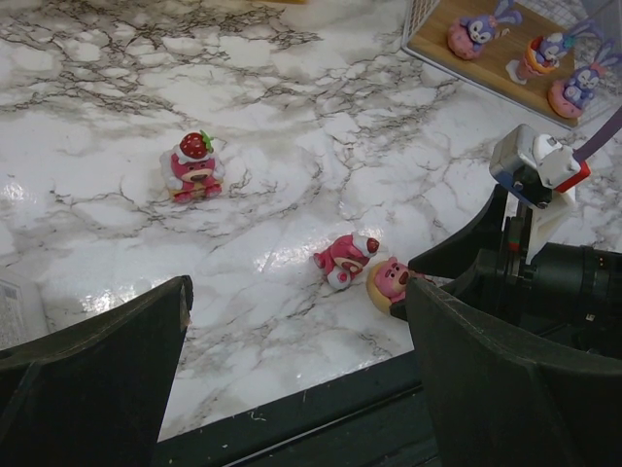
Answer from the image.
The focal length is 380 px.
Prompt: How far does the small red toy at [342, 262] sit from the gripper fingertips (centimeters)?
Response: 19.8

